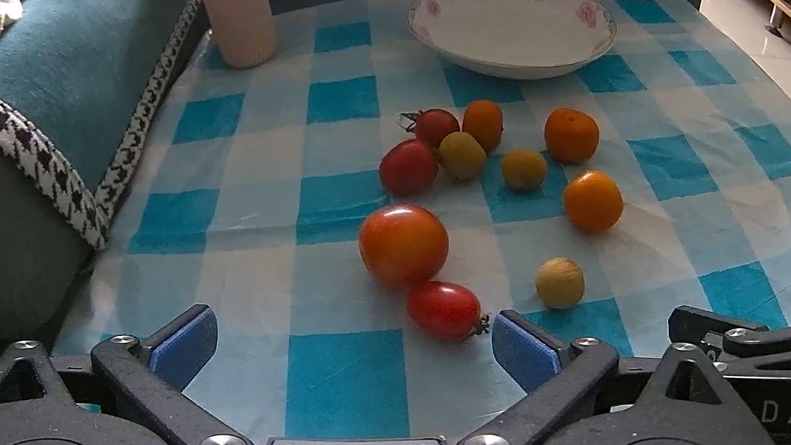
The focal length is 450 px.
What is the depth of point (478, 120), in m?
0.26
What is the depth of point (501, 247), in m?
0.23
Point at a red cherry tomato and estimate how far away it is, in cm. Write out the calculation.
Location: (446, 310)
Opposite edges: (412, 319), (479, 302)
Size in pixels = √((479 - 412)² + (319 - 302)²) = 69 px
Actual size ≈ 3.1 cm
Distance = focal length × actual size / size in pixels = 450 × 3.1 / 69 = 20.2 cm
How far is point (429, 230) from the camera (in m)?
0.20
